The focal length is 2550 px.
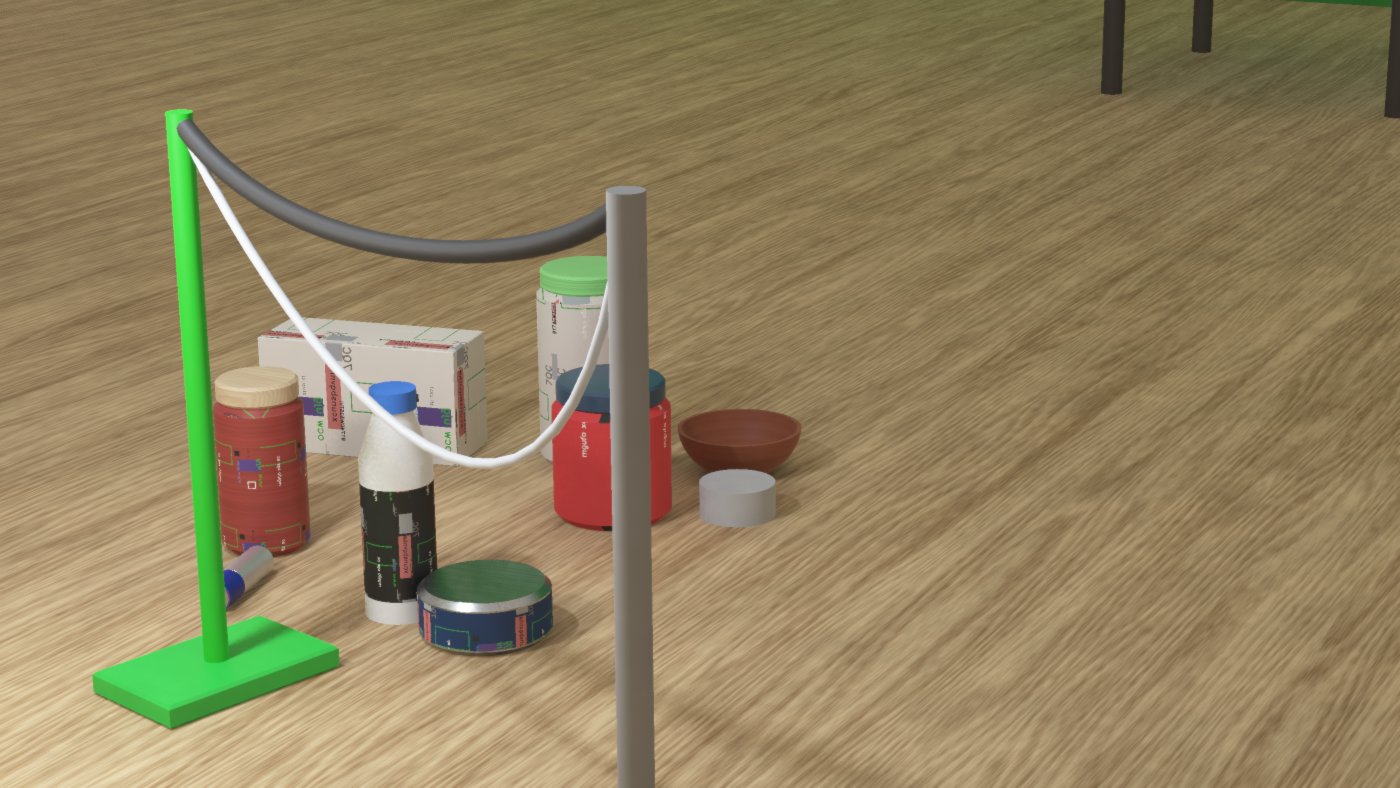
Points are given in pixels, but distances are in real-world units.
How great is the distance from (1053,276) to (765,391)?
0.47 m

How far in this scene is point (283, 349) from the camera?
1950mm

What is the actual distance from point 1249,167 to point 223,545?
61.77 inches

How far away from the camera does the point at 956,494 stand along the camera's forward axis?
186.4cm

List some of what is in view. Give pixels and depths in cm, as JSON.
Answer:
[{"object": "battery", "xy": [246, 572], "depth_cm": 167.6}, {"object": "box", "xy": [384, 358], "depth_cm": 192.6}]

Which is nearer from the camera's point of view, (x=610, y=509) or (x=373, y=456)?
(x=373, y=456)

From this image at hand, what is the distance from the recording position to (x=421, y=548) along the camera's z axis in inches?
63.90

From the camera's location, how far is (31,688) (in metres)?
1.54

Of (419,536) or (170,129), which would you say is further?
(419,536)

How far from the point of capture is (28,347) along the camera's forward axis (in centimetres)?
226.4

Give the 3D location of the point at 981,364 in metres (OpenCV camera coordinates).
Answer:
(0.241, -0.025, 2.187)

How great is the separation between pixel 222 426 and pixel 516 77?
1.91 metres

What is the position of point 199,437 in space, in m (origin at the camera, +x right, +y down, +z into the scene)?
(-0.293, 0.025, 1.494)

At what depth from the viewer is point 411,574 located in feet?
5.33

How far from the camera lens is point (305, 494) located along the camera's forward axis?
5.761 feet

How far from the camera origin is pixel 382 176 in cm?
294.7

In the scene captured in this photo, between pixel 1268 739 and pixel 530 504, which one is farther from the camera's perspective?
pixel 530 504

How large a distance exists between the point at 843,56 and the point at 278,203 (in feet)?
7.88
